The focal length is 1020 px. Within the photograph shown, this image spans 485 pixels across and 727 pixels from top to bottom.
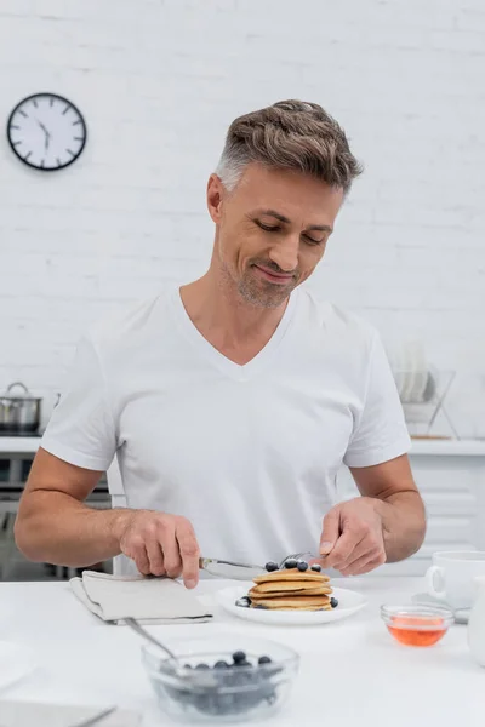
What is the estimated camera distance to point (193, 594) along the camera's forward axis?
155 cm

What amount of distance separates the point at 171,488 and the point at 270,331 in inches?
14.1

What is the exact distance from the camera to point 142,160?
3.92 metres

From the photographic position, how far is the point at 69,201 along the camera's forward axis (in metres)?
3.89

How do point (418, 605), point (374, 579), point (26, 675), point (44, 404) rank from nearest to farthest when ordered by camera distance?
point (26, 675), point (418, 605), point (374, 579), point (44, 404)

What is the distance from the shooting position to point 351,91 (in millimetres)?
4094

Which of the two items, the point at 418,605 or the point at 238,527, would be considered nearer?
the point at 418,605

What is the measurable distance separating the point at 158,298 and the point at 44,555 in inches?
20.7

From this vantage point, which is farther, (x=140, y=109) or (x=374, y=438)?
(x=140, y=109)

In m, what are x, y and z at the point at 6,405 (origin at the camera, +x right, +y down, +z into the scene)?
(-0.80, 0.14, 3.47)

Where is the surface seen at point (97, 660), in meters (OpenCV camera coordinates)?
(-0.16, 0.33, 1.14)

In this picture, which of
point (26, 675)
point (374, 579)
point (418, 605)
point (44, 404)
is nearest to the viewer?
point (26, 675)

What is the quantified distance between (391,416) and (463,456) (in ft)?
5.35

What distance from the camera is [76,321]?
12.7 feet

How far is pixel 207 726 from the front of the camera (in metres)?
0.93

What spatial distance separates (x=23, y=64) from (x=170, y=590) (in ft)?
9.53

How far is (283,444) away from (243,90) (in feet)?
8.11

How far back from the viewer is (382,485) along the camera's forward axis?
6.52ft

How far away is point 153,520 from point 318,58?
3004mm

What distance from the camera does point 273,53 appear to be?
403 cm

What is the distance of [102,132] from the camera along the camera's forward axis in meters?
3.91

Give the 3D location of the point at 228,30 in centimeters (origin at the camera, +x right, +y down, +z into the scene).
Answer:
(-5, -130, 400)

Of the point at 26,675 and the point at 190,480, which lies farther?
the point at 190,480
